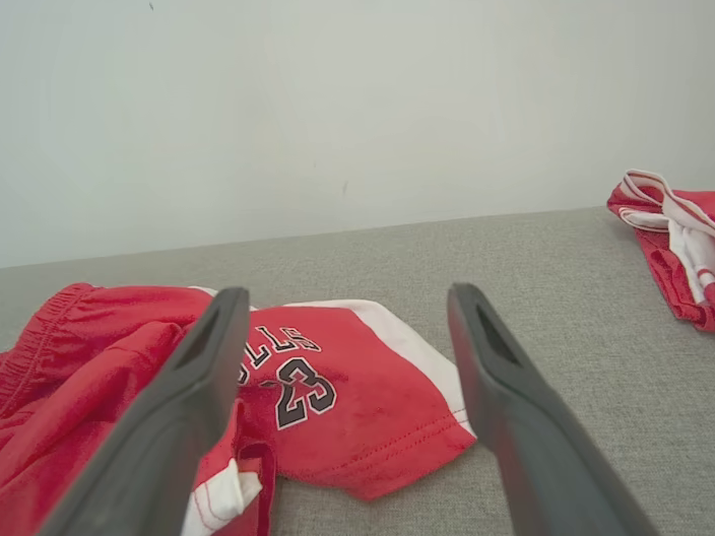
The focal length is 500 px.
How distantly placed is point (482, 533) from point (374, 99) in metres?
0.504

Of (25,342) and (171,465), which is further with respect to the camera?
(25,342)

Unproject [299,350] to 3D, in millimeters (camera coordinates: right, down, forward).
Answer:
(-28, 39, 235)

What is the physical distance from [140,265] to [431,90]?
0.372m

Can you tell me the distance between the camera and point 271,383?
235mm

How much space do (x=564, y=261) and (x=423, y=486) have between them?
0.707 feet

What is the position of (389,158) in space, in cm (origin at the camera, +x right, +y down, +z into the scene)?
(4.0, -13.6, 61.8)

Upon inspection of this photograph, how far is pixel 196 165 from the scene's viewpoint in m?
0.659

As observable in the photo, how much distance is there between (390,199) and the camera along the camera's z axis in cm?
63.9

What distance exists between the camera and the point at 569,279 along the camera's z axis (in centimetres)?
33.5

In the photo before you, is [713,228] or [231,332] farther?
[713,228]

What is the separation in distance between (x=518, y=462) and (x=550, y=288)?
0.913 feet

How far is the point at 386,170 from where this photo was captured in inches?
24.56

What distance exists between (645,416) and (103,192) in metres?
0.703

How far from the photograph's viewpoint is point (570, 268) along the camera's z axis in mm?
350

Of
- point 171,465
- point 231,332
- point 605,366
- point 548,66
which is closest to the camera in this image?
point 171,465

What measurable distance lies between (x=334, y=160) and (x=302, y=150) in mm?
43

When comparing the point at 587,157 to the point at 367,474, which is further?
the point at 587,157

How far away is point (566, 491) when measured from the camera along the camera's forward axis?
64 millimetres

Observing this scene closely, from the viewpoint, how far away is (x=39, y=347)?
282 mm

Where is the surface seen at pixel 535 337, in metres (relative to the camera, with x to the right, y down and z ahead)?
(0.104, 0.041, 0.286)

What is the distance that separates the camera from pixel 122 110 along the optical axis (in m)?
0.642

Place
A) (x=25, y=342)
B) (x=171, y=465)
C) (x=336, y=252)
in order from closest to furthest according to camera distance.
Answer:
(x=171, y=465)
(x=25, y=342)
(x=336, y=252)
